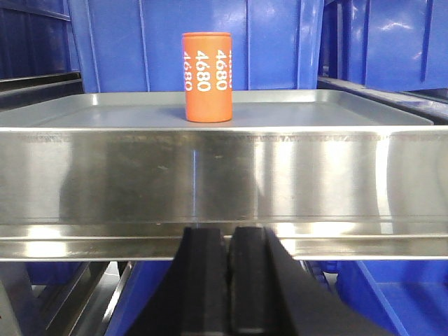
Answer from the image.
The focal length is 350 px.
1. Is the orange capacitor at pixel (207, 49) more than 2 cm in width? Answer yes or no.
Yes.
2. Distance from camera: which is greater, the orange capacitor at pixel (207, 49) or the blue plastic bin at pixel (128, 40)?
The blue plastic bin.
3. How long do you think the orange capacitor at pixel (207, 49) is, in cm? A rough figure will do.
About 8 cm.
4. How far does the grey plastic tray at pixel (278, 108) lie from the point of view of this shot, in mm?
About 424 mm.
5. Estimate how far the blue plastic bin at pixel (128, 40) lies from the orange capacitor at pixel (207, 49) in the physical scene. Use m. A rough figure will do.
About 0.19 m.
